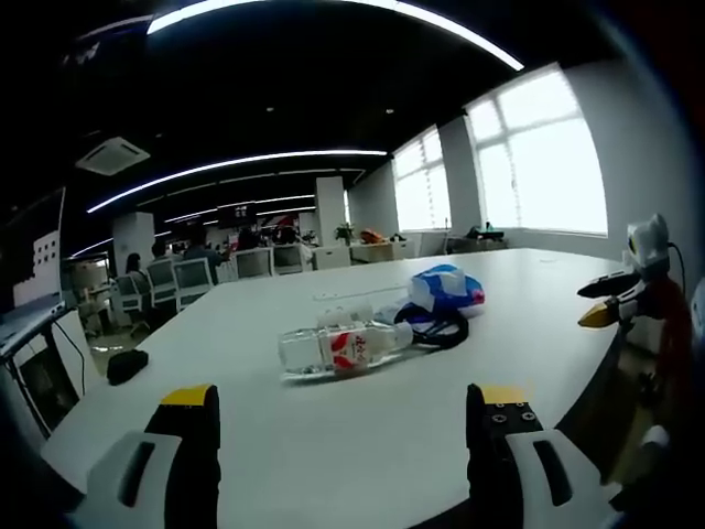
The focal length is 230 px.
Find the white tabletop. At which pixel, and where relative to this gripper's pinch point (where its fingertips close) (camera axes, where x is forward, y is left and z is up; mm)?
(331, 452), offset (30, 13, -94)

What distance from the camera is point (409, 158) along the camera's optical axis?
14.622ft

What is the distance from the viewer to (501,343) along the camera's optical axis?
29.0 cm

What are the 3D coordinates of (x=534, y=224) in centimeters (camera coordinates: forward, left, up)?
(195.5, -209.3, 61.1)

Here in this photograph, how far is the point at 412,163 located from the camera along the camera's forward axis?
14.384ft

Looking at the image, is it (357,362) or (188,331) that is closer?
(357,362)

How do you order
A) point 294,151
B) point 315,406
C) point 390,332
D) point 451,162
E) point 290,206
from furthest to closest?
point 290,206
point 294,151
point 451,162
point 390,332
point 315,406

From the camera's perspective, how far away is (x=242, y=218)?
12.296ft

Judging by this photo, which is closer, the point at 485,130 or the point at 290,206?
the point at 485,130

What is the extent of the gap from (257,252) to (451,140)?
135.31 inches

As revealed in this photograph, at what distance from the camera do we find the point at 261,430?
0.584 feet

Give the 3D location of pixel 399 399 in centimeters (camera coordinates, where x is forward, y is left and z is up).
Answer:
(21.8, -5.2, -12.8)

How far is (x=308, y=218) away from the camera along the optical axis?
5.57 metres

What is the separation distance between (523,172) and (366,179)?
4570mm

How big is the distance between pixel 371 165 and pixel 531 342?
605.3cm

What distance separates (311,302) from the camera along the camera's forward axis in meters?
0.64

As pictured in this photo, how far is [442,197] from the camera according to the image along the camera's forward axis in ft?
12.12

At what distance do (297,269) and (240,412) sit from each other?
2942mm

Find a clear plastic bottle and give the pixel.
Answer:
(343, 348)
